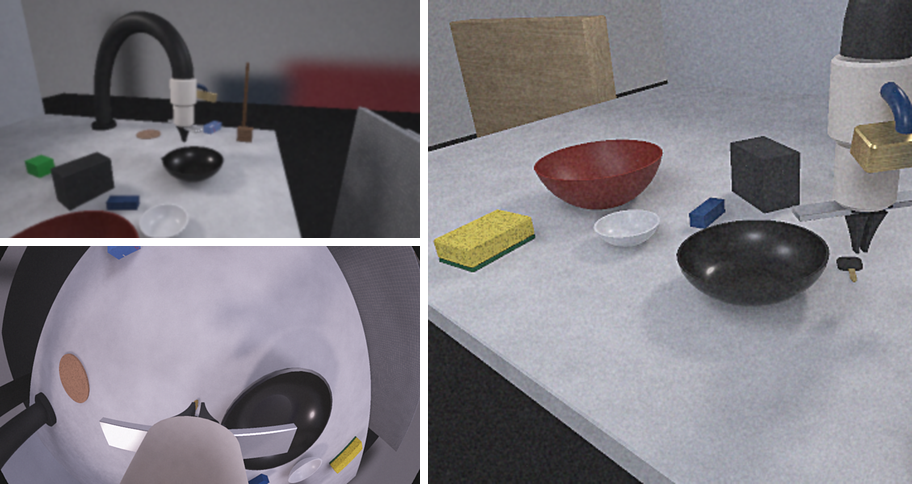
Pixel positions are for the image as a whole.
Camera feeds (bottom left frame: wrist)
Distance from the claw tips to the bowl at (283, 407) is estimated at 121 mm.
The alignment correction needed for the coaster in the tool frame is 211 mm left and 5 mm up.
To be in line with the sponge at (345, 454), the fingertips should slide 361 mm right.
